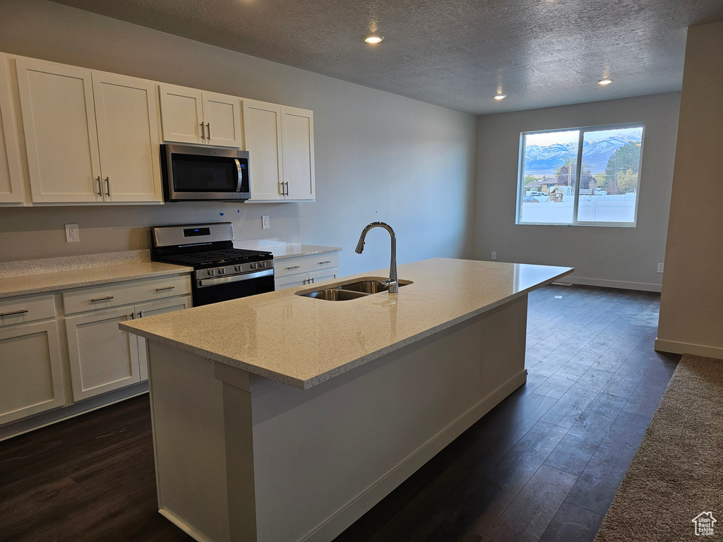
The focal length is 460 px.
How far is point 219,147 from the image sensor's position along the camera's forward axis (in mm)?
3443

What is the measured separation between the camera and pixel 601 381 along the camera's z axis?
3.29 metres

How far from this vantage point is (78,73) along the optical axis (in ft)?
8.93

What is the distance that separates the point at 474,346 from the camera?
8.58 feet

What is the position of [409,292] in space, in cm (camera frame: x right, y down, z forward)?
(25, 11, 235)

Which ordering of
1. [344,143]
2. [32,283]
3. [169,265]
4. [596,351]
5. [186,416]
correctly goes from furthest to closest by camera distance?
[344,143], [596,351], [169,265], [32,283], [186,416]

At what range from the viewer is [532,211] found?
7.25 m

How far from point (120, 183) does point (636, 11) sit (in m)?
3.66

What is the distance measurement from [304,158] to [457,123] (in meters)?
3.66

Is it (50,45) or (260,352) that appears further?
(50,45)

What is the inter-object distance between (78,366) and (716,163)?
469 cm

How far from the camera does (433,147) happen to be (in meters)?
6.50

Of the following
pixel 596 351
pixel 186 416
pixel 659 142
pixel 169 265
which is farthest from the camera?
pixel 659 142

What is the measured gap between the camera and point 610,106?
6258mm

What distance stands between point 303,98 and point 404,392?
3423mm

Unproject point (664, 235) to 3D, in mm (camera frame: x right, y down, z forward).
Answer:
(4012, -473, 6043)

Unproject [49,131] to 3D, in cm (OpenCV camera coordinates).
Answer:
(-181, -81, 264)

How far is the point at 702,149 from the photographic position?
355cm

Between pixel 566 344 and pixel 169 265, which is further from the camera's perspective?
pixel 566 344

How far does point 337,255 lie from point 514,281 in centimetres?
199

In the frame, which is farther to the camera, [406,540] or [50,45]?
[50,45]

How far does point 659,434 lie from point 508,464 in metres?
0.97

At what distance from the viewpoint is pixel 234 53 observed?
3.86 meters
